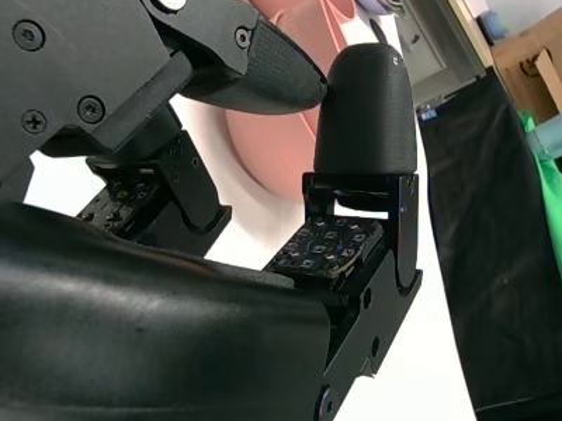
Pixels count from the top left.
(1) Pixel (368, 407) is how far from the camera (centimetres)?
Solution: It's 32.0 cm away.
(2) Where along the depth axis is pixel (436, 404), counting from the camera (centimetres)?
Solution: Roughly 40.8 cm from the viewpoint.
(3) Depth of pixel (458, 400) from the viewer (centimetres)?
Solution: That's 45.4 cm.
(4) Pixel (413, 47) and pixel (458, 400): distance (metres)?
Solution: Just about 1.570 m.
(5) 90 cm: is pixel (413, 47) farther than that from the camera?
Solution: yes
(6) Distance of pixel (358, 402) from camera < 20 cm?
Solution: no
